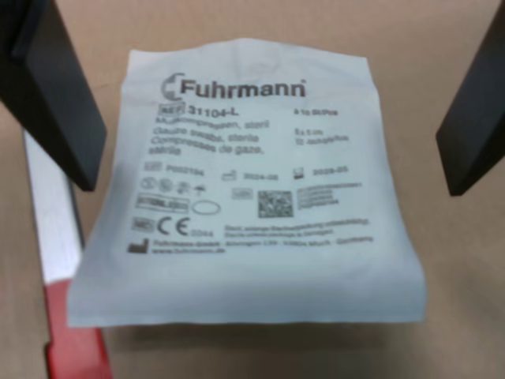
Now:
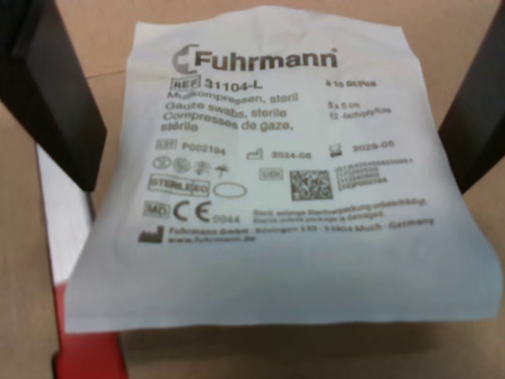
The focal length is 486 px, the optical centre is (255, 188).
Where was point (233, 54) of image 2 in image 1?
[214, 82]
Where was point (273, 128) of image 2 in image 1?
[246, 151]
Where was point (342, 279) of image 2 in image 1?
[294, 286]
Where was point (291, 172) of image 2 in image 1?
[259, 192]
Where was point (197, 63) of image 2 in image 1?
[182, 91]
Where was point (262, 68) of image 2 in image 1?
[239, 96]
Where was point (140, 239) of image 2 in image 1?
[129, 250]
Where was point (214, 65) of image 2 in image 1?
[197, 93]
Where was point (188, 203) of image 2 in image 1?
[170, 218]
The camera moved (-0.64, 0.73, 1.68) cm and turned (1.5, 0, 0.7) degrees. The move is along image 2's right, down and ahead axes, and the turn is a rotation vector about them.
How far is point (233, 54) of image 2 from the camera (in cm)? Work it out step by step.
Same point in image 1: (214, 82)
Lens distortion: small
With the camera's turn undone = (214, 82) rotated by (-1.5, 0, -0.7) degrees = (213, 96)
Disparity in y = 96 - 54 = 42 px
Pixels from centre = 96 - 188 = -92 px
Depth = (focal length · move down - pixels from centre · move ahead) / disparity = (486 · 0.73 - (-92) · 1.68) / 42 = (354.78 - (-154.56)) / 42 = 509.34 / 42 = 12.1 cm
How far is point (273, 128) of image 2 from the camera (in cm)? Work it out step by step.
Same point in image 1: (246, 151)
Lens distortion: small
With the camera's turn undone = (246, 151) rotated by (-1.5, 0, -0.7) degrees = (246, 164)
Disparity in y = 164 - 128 = 36 px
Pixels from centre = 164 - 188 = -24 px
Depth = (focal length · move down - pixels from centre · move ahead) / disparity = (486 · 0.73 - (-24) · 1.68) / 36 = (354.78 - (-40.32)) / 36 = 395.1 / 36 = 11.0 cm
